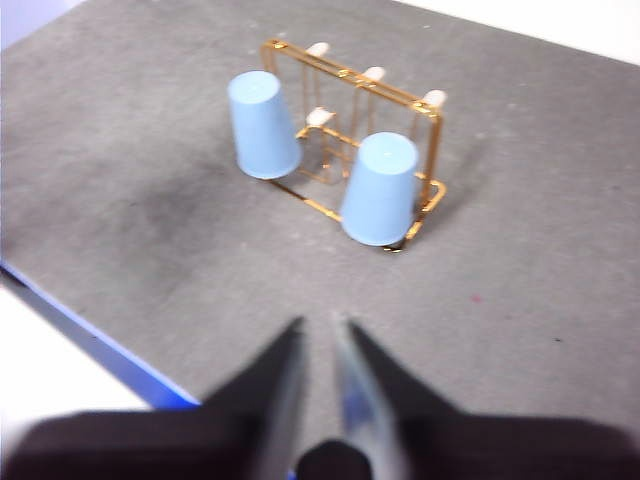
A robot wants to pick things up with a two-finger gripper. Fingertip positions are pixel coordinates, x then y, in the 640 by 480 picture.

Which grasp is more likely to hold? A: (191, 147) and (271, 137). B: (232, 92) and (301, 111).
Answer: B

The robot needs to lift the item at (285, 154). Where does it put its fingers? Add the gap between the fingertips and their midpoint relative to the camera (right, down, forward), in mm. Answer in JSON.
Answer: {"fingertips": [[223, 119], [295, 106]], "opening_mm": 81, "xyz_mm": [-76, -140, 501]}

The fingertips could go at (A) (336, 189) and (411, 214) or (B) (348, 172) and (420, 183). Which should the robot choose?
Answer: B

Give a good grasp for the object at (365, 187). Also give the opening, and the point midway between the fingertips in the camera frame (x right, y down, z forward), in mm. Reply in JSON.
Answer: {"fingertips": [[343, 176], [425, 181]], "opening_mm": 84, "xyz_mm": [57, -61, 458]}

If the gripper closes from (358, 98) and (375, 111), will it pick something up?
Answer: No

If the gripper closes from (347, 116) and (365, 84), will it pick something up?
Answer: Yes

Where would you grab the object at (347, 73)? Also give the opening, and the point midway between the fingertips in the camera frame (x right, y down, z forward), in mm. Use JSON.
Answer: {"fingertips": [[359, 112], [374, 97]], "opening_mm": 28, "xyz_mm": [42, -145, 489]}

